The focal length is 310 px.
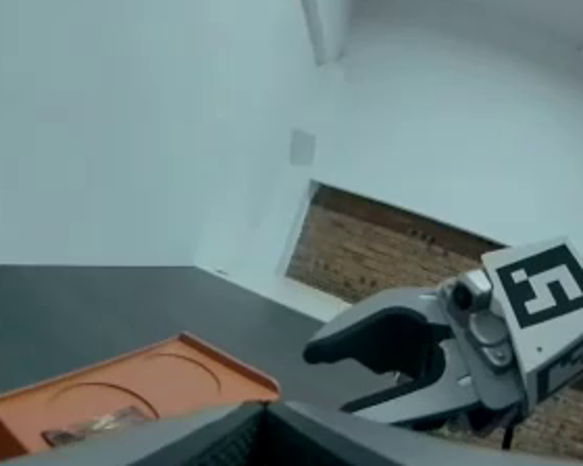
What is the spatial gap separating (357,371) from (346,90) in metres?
1.606

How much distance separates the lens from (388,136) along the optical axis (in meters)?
1.724

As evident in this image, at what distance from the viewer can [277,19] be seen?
3.626 ft

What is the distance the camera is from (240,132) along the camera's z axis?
45.63 inches

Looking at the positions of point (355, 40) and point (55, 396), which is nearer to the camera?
point (55, 396)

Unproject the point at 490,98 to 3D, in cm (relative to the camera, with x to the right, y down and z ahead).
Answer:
(116.1, -78.4, 164.0)

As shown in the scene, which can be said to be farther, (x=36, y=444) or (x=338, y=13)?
(x=338, y=13)

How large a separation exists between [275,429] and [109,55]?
2.346 ft

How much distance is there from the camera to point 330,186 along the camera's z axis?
1900 mm

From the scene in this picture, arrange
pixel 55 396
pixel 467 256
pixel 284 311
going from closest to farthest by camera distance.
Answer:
1. pixel 55 396
2. pixel 284 311
3. pixel 467 256

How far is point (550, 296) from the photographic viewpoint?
0.513 feet

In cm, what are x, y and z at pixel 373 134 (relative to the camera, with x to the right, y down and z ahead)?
(46.6, -55.8, 173.9)

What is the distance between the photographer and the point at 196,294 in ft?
2.624

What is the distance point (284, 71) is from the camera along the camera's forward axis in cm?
131.6

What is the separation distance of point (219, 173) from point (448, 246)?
53.16 inches

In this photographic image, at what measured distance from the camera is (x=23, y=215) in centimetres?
47.4

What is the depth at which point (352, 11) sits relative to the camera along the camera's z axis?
1753 millimetres

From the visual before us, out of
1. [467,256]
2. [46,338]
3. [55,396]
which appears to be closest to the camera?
[55,396]

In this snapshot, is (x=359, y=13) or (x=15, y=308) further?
(x=359, y=13)

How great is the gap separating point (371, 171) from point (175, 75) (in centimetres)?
123.3

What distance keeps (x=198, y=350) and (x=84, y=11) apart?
618 mm

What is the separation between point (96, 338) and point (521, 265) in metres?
0.483

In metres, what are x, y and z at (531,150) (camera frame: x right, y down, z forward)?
(1.370, -0.476, 1.575)
